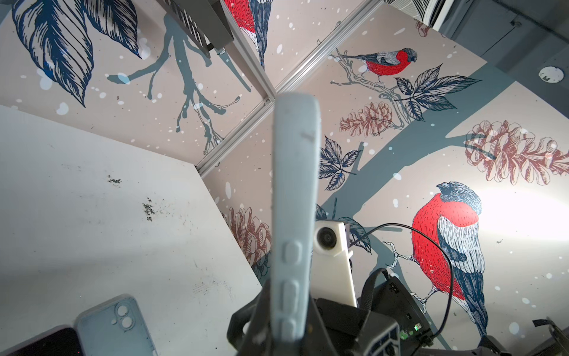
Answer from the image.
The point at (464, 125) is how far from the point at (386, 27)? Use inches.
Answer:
Approximately 16.4in.
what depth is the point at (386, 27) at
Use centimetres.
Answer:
Roughly 71.5cm.
